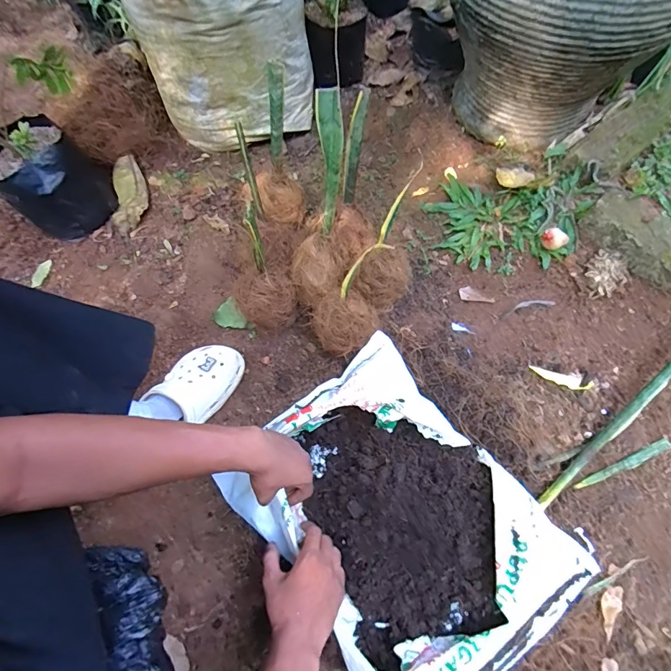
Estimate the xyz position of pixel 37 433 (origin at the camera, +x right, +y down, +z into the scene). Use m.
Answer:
(-0.232, 0.076, 0.318)

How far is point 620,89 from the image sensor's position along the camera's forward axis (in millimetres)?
804

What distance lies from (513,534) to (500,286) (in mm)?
410

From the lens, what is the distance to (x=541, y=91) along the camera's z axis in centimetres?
69.2

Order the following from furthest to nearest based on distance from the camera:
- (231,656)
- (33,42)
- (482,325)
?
(33,42), (482,325), (231,656)

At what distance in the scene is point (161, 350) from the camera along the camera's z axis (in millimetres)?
721

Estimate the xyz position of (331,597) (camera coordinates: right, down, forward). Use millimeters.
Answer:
(-5, 311, 486)

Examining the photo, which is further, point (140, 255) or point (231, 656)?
point (140, 255)

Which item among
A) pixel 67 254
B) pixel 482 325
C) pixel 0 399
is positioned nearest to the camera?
pixel 0 399

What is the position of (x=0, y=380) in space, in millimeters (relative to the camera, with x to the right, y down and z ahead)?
(-272, 36, 332)

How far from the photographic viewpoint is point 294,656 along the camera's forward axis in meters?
0.411

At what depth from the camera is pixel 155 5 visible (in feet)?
2.061

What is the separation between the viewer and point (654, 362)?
0.671 meters

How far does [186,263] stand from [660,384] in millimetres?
817

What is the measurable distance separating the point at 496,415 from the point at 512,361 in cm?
10.8

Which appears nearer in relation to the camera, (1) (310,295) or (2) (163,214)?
(1) (310,295)

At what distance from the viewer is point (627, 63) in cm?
62.3

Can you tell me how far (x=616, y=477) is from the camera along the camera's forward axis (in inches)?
23.64

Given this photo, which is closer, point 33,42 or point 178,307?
point 178,307

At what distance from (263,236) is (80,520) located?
0.516m

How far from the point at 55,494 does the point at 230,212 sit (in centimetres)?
61.4

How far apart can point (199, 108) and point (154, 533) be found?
74.3 centimetres

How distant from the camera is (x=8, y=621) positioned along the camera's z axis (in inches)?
13.09
